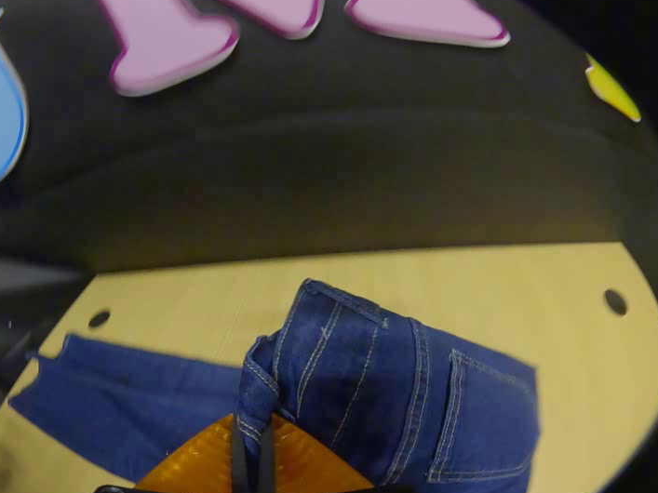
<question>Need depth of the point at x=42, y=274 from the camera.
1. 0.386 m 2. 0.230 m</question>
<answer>1</answer>
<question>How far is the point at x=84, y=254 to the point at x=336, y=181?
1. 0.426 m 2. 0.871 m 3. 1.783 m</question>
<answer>1</answer>
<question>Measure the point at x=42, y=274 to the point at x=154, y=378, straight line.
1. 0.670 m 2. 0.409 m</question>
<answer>2</answer>
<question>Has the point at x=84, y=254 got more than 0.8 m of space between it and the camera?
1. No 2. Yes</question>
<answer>1</answer>
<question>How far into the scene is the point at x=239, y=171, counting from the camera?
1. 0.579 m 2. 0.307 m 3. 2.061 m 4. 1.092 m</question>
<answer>2</answer>
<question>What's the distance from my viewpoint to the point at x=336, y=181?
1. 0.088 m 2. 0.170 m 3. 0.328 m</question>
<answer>3</answer>
